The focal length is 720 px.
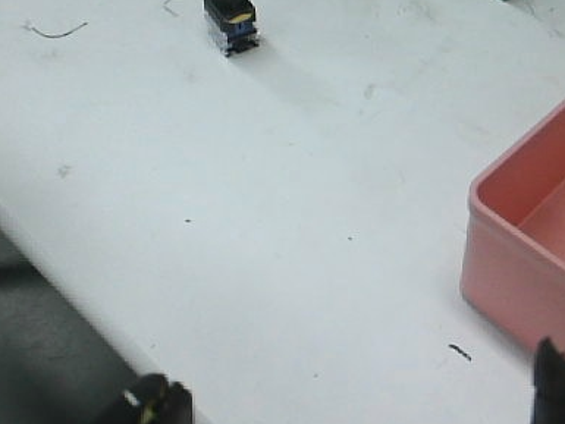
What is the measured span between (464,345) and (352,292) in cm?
7.5

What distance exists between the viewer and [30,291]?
1.328m

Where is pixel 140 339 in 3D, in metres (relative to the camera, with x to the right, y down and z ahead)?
(-0.084, 0.076, 0.435)

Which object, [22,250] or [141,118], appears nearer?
[22,250]

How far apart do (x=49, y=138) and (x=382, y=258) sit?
249mm

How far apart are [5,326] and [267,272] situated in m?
0.968

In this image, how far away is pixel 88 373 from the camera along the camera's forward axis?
1.235 meters

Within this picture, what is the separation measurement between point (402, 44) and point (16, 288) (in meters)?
0.985

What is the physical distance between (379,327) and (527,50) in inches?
10.74

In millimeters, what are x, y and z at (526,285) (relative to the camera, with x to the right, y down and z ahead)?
(128, 39, 370)

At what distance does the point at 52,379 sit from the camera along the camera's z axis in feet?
4.044

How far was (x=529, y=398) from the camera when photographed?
1.325 ft

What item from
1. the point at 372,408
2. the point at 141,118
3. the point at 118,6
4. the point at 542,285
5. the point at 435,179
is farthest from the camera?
the point at 118,6

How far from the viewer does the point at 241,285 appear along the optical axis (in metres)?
0.454

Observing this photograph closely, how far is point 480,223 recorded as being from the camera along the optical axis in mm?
367

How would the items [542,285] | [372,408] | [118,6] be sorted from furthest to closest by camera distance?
1. [118,6]
2. [372,408]
3. [542,285]

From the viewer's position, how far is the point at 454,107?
1.750 ft

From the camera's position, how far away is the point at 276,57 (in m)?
0.567

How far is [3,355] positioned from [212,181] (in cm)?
90.6

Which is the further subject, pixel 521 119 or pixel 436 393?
pixel 521 119

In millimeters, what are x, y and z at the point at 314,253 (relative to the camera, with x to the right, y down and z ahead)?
(21, 27, 466)

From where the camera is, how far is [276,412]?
0.407m

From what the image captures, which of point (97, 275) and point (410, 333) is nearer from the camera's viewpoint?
point (410, 333)
